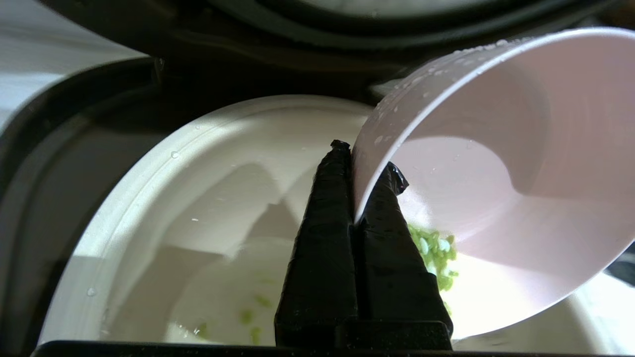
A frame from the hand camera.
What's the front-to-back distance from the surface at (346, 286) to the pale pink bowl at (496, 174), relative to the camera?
8.4 cm
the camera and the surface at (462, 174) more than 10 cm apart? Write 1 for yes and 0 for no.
1
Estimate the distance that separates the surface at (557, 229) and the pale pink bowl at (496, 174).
3.6 cm
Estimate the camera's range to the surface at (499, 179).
15.7 cm
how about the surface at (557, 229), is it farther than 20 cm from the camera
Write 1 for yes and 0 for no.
0
